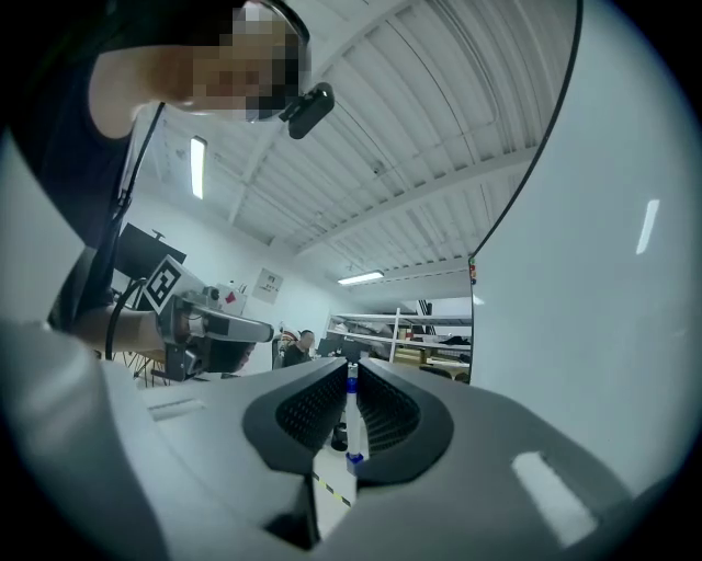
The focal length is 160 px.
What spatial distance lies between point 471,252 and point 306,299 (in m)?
3.188

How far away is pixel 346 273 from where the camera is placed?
394.9cm

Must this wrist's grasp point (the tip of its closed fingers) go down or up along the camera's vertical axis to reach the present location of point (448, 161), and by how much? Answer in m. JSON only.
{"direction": "up", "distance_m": 1.141}

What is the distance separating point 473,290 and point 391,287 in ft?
10.398

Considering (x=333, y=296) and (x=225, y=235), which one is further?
(x=333, y=296)

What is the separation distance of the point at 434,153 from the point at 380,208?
0.849 meters

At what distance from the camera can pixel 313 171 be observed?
5.515 feet

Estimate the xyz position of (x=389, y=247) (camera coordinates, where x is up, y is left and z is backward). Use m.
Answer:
(0.527, -0.605, -2.696)

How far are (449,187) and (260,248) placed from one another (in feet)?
10.396

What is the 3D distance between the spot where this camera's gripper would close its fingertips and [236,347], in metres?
0.180

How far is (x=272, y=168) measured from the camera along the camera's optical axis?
1.696m

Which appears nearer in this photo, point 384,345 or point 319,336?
point 319,336

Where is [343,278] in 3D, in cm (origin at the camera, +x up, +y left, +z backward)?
(-0.6, 19.6, -329.6)

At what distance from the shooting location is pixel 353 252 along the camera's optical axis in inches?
122.36

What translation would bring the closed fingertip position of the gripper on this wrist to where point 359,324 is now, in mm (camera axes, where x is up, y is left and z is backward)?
(-1157, -152, -4111)

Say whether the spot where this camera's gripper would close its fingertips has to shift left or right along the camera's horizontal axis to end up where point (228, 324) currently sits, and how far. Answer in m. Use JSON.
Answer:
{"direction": "left", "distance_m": 0.139}

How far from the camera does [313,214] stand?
237.1 cm

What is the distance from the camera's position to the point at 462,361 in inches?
71.16

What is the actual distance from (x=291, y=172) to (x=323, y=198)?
20.60 inches

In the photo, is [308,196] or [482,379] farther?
[308,196]

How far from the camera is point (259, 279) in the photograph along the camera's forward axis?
109.94 inches

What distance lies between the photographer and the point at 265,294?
284.0 centimetres

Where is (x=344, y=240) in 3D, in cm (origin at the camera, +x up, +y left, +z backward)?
(65.9, 15.0, -280.7)

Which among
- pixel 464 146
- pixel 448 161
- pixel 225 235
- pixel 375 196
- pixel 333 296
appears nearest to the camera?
pixel 464 146

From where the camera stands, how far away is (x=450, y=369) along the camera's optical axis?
1.791 metres

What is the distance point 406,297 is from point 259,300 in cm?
293.7

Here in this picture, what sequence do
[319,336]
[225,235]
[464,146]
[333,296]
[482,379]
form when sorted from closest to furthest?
[482,379]
[464,146]
[225,235]
[319,336]
[333,296]
